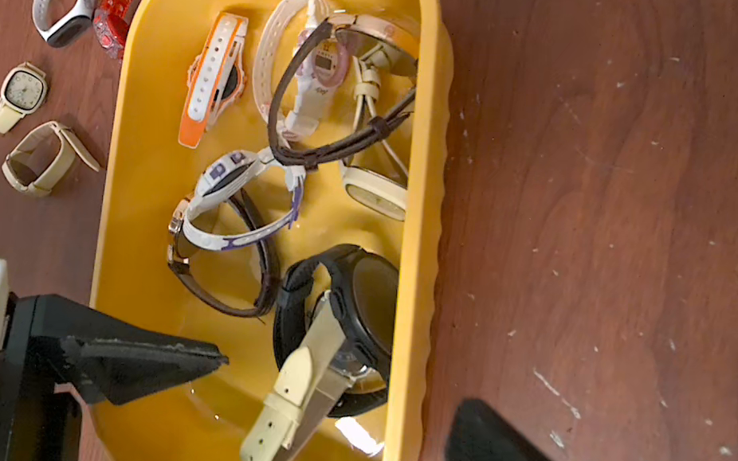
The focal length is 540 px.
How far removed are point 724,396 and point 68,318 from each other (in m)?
0.228

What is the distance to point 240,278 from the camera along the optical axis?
11.70 inches

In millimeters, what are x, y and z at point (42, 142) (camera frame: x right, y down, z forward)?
(-257, -61, 375)

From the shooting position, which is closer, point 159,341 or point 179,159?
point 159,341

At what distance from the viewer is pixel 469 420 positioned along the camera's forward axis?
0.108 meters

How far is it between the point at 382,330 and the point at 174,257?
12.4 centimetres

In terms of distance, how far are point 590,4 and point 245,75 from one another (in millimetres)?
163

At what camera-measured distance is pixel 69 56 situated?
1.222ft

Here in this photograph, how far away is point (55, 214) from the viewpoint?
0.370 meters

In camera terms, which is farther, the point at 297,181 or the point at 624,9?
the point at 297,181

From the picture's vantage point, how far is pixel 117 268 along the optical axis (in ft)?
0.896

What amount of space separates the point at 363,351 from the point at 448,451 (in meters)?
0.115

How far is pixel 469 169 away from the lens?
25.8cm

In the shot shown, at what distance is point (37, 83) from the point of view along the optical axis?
376 millimetres

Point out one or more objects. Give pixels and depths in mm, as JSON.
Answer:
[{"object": "round black watch", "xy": [357, 291], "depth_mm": 235}]

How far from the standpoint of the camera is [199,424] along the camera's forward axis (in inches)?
11.29

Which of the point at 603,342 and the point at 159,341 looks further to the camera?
the point at 603,342

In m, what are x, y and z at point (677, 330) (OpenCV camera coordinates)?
(0.099, 0.029, 0.235)
